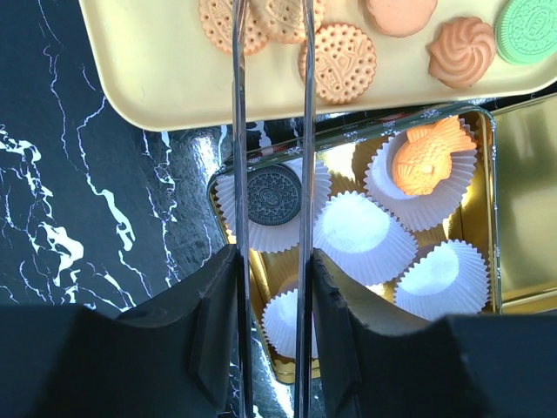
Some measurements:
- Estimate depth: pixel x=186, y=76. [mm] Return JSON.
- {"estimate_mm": 225}
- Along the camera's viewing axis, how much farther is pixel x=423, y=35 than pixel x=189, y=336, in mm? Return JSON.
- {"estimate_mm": 150}
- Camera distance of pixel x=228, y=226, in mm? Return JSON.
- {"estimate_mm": 228}
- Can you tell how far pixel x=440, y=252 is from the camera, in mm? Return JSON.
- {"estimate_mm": 239}
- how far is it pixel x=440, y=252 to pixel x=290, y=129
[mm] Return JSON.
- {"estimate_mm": 138}
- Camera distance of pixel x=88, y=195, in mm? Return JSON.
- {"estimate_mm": 259}
